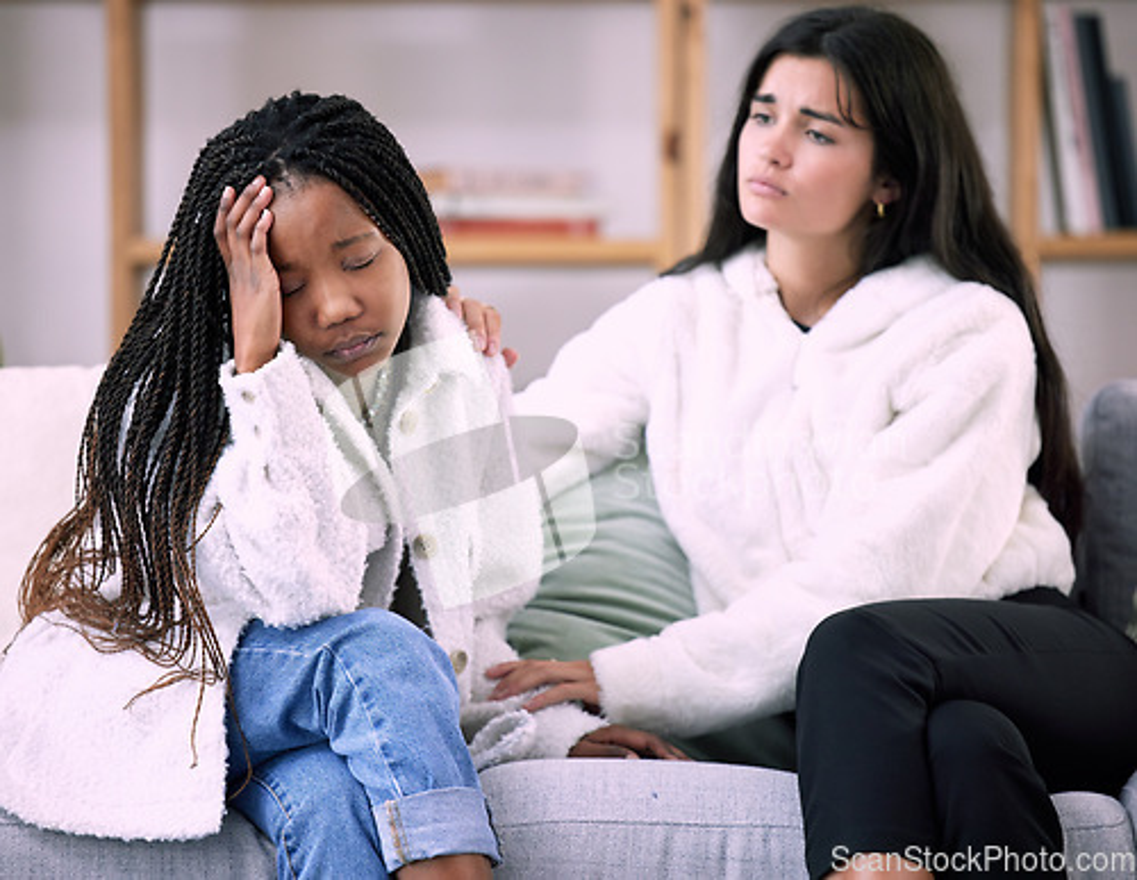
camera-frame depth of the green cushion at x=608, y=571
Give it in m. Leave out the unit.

2.27

